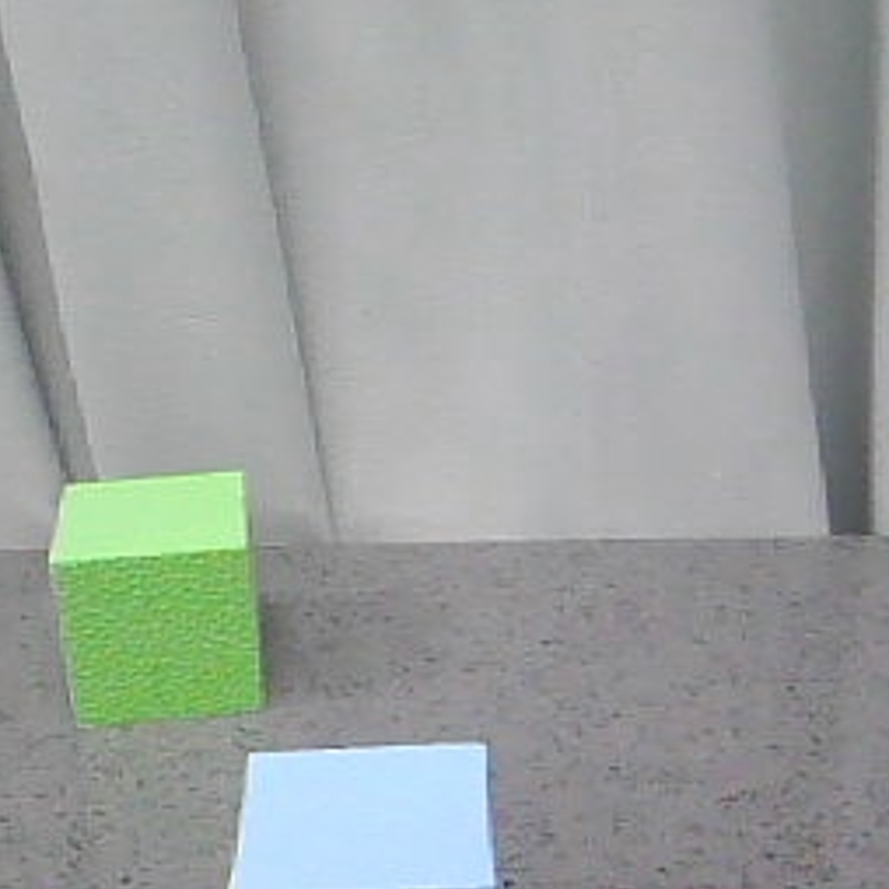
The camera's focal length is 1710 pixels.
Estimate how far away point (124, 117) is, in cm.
59.5
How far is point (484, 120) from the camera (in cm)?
61.4
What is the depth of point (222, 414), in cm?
64.8
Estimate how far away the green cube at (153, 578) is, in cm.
57.5
